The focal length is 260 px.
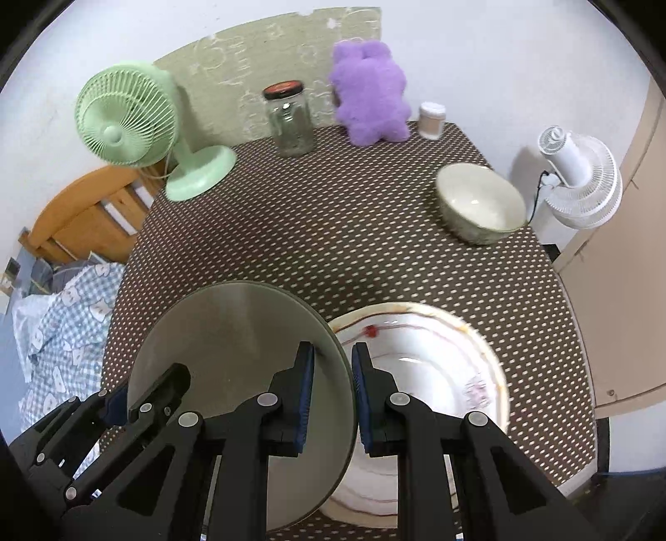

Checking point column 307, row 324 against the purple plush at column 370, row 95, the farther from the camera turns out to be the purple plush at column 370, row 95.
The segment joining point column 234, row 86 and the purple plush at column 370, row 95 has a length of 0.275m.
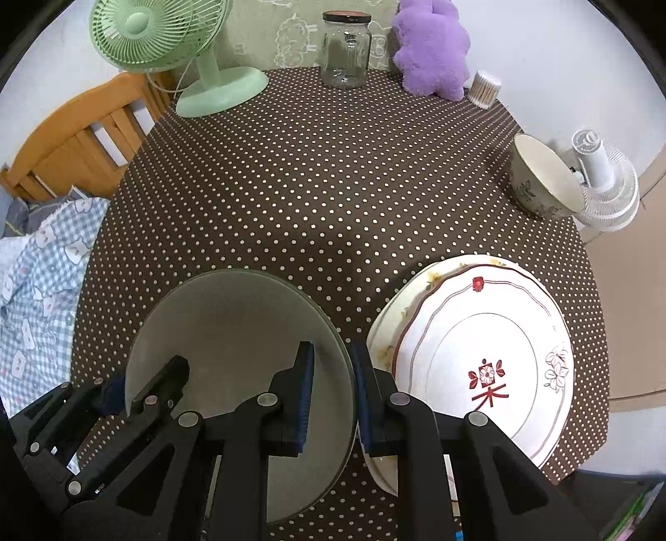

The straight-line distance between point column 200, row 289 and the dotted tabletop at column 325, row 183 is 0.175m.
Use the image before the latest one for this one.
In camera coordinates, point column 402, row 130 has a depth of 0.399m.
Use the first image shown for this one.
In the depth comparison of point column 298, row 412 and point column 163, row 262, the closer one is point column 298, row 412.
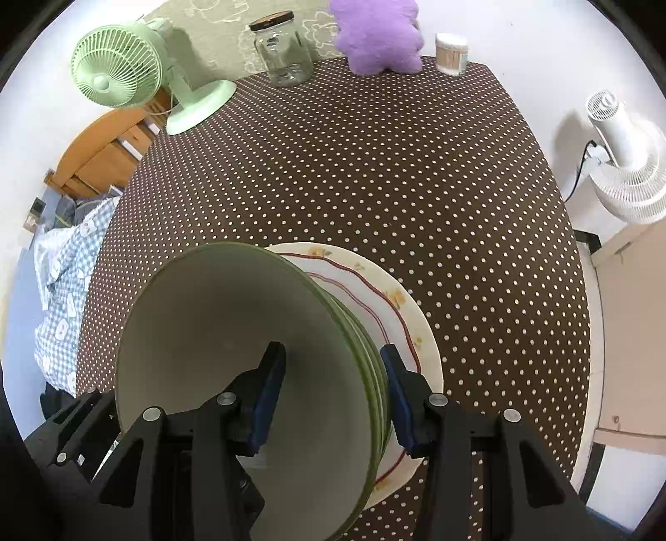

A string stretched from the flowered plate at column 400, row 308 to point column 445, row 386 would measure 0.080m.
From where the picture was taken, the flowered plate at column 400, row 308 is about 0.149m away.
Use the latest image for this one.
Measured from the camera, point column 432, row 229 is 0.209m away.
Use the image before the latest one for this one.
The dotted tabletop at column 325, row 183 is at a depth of 0.248m.
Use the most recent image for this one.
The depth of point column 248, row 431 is 0.064m.
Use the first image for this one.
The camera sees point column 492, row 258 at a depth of 0.288m.
